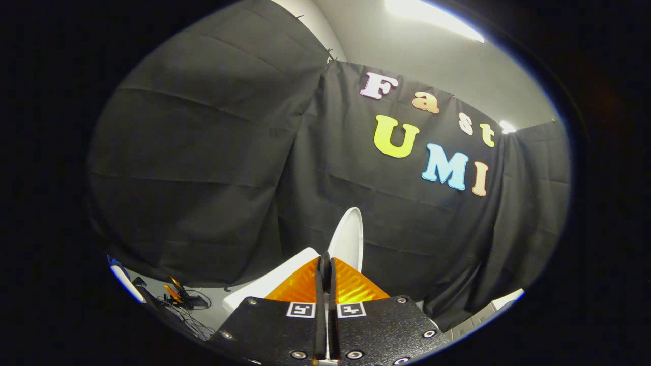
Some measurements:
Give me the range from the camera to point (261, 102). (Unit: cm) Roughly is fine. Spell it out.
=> seventy-one centimetres
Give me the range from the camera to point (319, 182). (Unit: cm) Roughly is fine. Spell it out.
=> one hundred five centimetres
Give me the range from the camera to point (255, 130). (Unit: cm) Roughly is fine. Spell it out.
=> seventy-five centimetres
